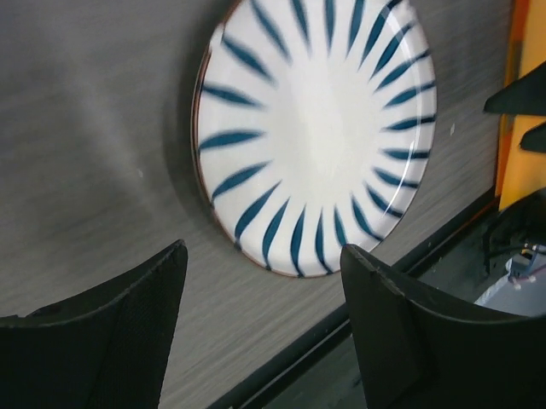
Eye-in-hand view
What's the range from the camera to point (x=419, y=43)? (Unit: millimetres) It's roughly 251 millimetres from the lens.
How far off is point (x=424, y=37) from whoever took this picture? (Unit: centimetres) Somewhere near 26.7 centimetres.
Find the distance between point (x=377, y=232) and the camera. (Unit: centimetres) The camera is 27.3 centimetres from point (x=377, y=232).
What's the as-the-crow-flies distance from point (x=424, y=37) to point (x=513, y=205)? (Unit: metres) Straight line: 0.260 metres.
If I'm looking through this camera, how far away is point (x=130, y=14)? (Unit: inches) Around 6.2 inches.
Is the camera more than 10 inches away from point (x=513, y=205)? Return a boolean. true
